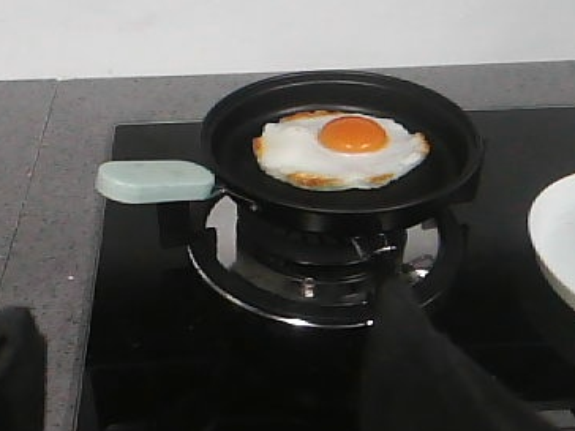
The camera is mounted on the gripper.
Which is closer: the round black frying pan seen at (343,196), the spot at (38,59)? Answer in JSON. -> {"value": "round black frying pan seen at (343,196)"}
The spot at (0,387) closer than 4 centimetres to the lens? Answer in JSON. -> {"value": false}
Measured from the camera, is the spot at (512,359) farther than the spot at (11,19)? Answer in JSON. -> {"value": false}
